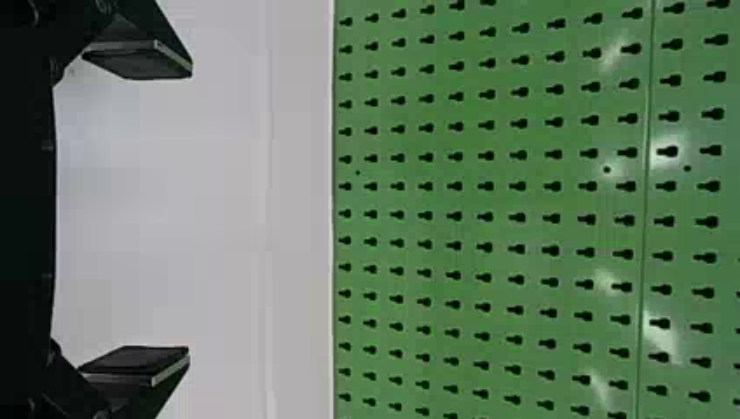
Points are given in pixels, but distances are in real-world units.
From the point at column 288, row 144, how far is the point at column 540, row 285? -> Approximately 448 millimeters
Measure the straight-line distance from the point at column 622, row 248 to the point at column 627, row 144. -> Approximately 156 millimeters
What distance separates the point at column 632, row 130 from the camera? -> Approximately 549 millimeters
